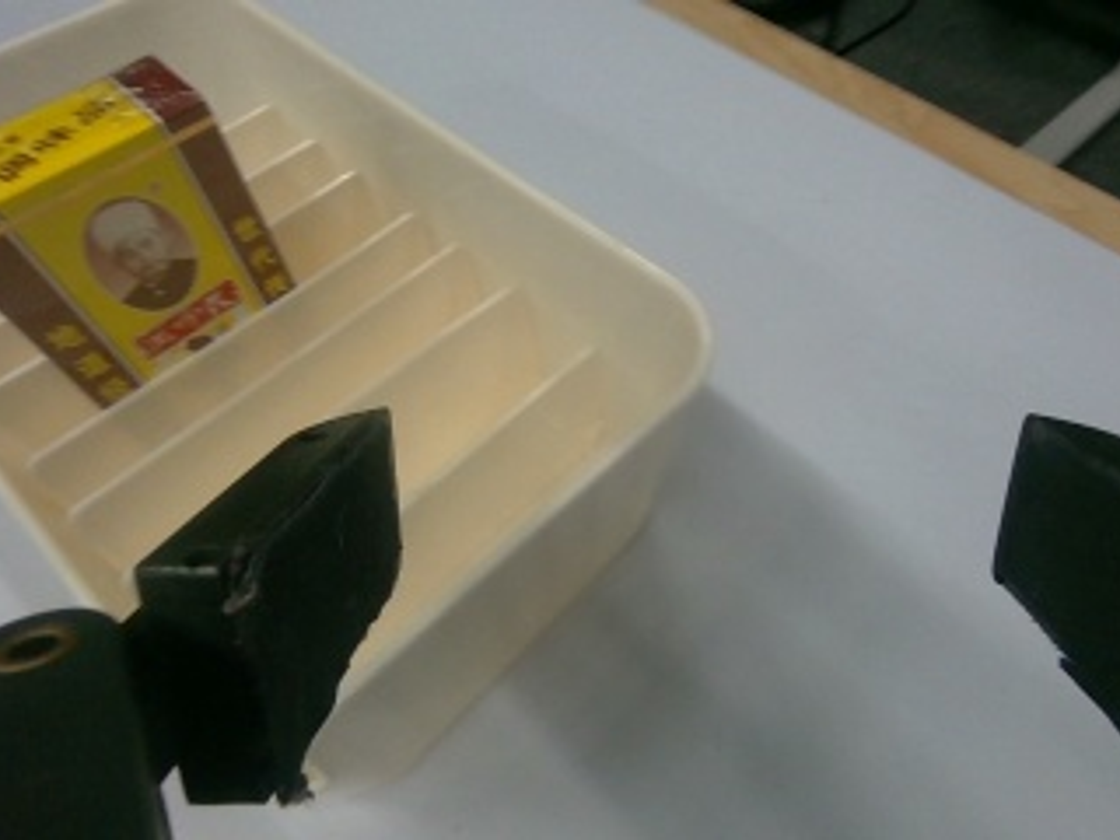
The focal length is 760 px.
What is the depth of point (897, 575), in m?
0.241
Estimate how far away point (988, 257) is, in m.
0.316
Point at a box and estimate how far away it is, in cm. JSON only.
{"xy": [85, 208], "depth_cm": 15.8}
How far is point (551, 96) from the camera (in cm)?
37.2
